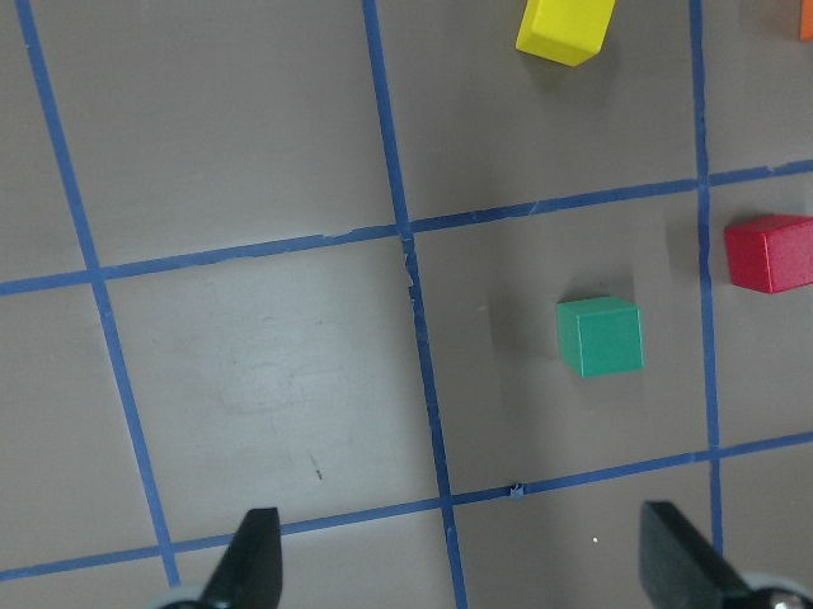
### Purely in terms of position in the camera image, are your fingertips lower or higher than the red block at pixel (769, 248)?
lower

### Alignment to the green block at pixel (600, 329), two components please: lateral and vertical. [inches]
right by 5.0, then up by 0.3

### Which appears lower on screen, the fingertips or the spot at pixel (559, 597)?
the spot at pixel (559, 597)

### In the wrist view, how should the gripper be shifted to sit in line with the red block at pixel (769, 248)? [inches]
right by 10.0, then up by 2.7

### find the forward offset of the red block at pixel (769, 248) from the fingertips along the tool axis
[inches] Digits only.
11.5

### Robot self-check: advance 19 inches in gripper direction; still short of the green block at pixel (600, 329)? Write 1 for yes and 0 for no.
0

